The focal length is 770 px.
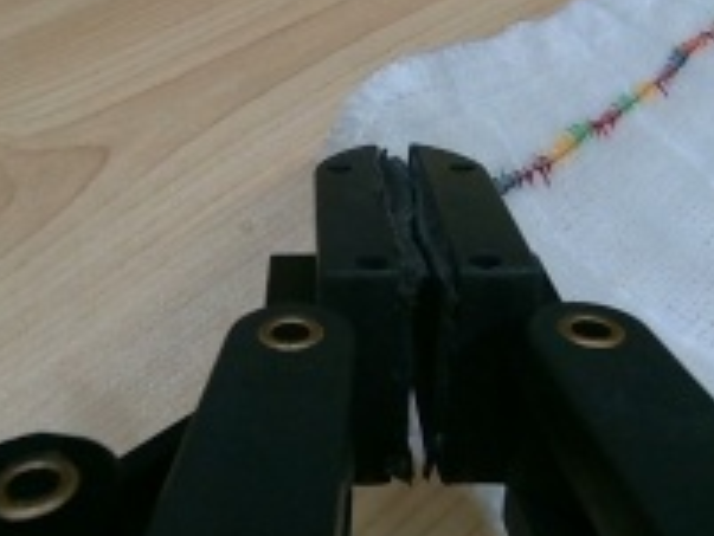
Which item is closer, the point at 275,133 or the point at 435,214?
the point at 435,214

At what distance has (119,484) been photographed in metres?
0.065

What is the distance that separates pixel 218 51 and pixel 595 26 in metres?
0.094

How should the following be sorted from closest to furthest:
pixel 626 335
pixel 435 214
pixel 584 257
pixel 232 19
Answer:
pixel 626 335, pixel 435 214, pixel 584 257, pixel 232 19

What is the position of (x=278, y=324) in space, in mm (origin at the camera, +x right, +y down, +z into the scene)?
(-8, 6, 79)

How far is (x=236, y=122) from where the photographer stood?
16.7 centimetres

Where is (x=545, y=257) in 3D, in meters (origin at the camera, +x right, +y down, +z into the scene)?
(0.038, -0.002, 0.155)

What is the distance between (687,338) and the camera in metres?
0.147

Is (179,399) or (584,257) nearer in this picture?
(179,399)

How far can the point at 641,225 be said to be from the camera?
162 millimetres

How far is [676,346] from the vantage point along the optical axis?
0.146m

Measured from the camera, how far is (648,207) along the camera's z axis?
164 millimetres

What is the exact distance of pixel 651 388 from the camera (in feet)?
0.227

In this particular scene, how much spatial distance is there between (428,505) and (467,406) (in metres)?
0.050

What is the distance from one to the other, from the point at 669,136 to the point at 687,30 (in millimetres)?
39

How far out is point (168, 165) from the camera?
0.160 metres

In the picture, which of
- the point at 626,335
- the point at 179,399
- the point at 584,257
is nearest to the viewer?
the point at 626,335

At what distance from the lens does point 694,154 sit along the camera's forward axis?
0.174 meters

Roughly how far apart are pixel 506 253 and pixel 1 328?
0.318 feet

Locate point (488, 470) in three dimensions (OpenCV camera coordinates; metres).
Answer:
(0.015, 0.024, 0.091)

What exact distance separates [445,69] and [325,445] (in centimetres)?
12.8

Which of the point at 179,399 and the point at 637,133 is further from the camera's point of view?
the point at 637,133

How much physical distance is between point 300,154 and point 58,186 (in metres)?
0.050
